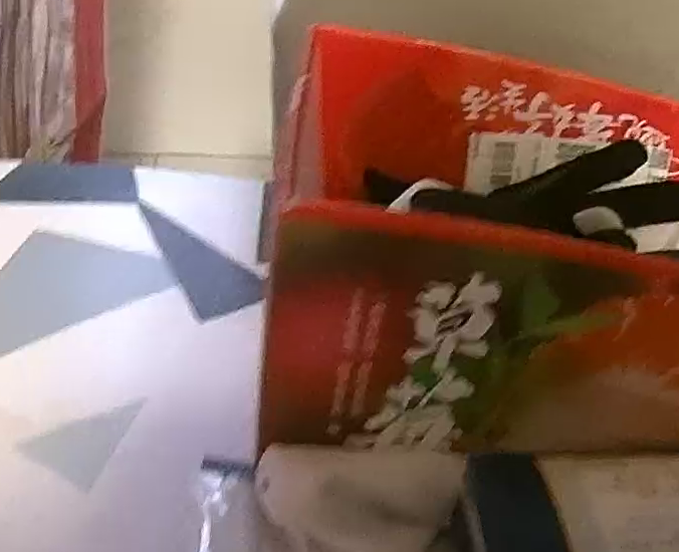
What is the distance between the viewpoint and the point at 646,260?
0.231 metres

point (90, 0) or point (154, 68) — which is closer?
point (90, 0)

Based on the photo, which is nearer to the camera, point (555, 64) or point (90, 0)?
point (555, 64)

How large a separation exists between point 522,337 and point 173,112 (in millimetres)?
1541

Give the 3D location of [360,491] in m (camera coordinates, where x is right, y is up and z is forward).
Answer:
(0.006, -0.073, 0.251)

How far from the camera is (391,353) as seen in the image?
9.90 inches

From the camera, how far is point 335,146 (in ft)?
1.462

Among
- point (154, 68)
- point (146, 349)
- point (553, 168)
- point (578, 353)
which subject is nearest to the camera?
point (578, 353)

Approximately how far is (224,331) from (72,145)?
50.1cm

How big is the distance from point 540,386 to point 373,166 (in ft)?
0.738

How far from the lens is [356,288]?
0.780 ft

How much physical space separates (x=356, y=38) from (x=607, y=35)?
149 millimetres

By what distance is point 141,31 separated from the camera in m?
1.560

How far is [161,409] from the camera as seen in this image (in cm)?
32.5

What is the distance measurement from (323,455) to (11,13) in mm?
537

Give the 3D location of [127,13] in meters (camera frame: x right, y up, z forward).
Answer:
(-0.474, 0.582, 1.532)

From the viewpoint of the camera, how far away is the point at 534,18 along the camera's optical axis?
0.423 meters

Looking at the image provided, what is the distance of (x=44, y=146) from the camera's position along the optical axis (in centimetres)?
71.9

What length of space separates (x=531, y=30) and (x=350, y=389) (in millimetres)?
275

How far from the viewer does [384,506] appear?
0.252 metres

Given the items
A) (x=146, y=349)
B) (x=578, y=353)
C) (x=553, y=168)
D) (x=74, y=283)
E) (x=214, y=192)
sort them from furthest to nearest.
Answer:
1. (x=214, y=192)
2. (x=553, y=168)
3. (x=74, y=283)
4. (x=146, y=349)
5. (x=578, y=353)

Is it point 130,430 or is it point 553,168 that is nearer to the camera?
point 130,430

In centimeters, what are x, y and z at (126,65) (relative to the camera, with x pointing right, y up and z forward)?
(-48.3, 47.9, 159.6)
